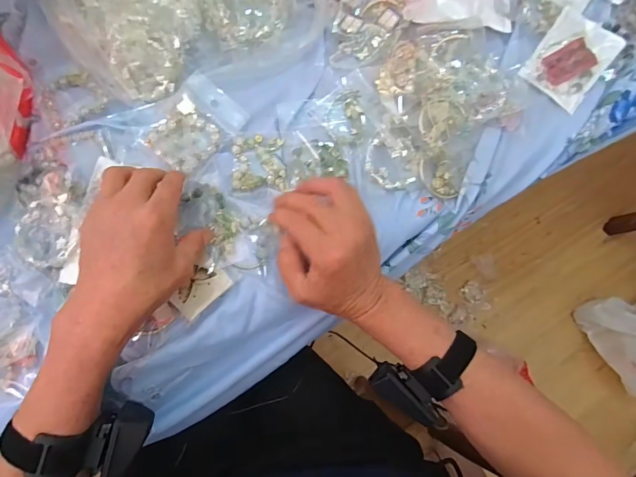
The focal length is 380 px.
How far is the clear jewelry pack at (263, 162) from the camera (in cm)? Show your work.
Edge pixels: (231, 171), (287, 171)
Actual size ≈ 5.7 cm
Size in pixels = 287 - 231 = 56 px
Depth = focal length · actual size / size in pixels = 380 · 5.7 / 56 = 38.7 cm
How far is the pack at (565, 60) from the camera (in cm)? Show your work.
Edge pixels: (597, 23), (544, 94)
Actual size ≈ 9.9 cm
Size in pixels = √((597 - 544)² + (94 - 23)²) = 89 px
Depth = focal length · actual size / size in pixels = 380 · 9.9 / 89 = 42.3 cm
